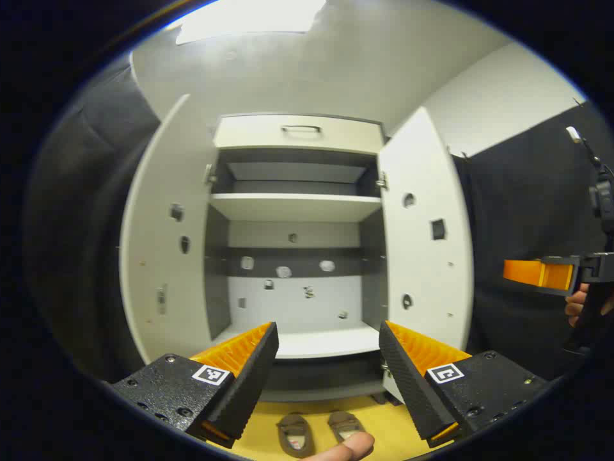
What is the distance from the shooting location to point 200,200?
42.0 cm

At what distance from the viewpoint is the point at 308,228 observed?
2.392ft

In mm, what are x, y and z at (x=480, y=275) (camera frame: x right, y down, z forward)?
(796, 239, 678)

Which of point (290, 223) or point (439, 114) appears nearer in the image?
point (290, 223)

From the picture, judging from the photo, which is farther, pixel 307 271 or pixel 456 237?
pixel 307 271

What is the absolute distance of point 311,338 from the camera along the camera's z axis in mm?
528

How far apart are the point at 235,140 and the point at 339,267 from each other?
1.907 ft

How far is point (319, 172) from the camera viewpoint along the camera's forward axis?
67.0 centimetres

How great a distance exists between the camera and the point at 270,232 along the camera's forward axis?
71.7cm

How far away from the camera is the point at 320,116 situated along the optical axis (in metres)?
0.55

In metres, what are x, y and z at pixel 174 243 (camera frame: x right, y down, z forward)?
(-0.237, 0.025, 0.310)

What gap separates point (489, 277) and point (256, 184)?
3.585 feet

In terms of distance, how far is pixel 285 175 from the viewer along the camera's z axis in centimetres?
69.9

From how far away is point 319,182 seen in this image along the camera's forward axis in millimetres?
752

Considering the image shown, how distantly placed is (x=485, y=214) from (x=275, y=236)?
939 mm

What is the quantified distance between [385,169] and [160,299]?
57.4 centimetres

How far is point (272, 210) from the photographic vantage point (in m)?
0.60

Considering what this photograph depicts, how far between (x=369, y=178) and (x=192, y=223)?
1.689 ft

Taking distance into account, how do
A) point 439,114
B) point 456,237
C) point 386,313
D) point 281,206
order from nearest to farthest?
point 456,237 → point 386,313 → point 281,206 → point 439,114

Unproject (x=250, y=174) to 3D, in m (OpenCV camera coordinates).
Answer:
(-0.204, -0.224, 0.685)

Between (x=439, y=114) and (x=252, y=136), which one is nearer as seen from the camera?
(x=252, y=136)

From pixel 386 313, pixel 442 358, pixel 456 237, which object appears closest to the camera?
pixel 442 358

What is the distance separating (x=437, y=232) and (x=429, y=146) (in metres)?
0.17
